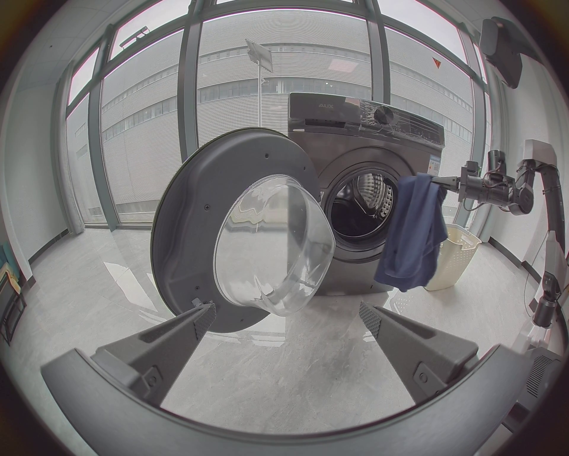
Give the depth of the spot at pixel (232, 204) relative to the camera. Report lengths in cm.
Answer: Roughly 21.7 centimeters.
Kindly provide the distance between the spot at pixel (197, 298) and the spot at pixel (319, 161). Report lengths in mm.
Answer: Straight line: 463 millimeters.
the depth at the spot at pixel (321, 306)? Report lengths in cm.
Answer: Roughly 68.5 centimeters from the viewpoint.
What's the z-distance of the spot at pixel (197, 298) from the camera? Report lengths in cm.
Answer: Roughly 20.6 centimeters.
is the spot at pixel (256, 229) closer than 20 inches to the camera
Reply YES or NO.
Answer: YES
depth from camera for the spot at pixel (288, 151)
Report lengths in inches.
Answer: About 11.0 inches from the camera.
